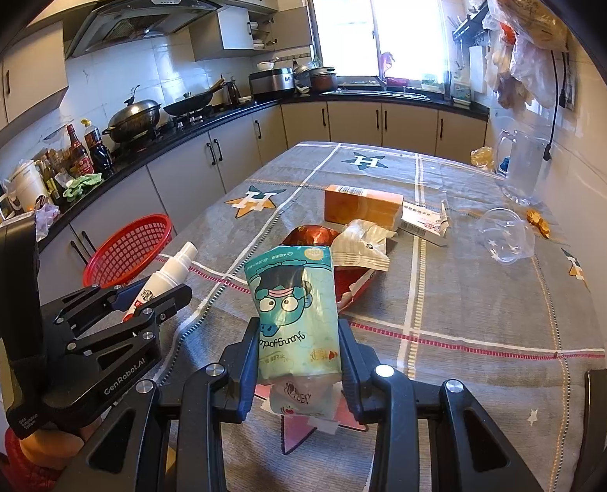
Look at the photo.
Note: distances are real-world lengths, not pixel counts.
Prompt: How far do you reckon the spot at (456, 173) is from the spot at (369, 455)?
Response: 21.8 inches

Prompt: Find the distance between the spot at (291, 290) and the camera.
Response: 4.4 inches

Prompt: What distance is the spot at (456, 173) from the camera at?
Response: 17.8 inches

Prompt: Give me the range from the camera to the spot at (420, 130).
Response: 49.8 inches

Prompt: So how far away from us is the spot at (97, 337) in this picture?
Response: 3.8 inches

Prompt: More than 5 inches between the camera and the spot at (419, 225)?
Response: yes

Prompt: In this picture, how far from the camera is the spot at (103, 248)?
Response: 14.3 inches

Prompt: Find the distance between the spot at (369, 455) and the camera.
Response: 4.6 inches

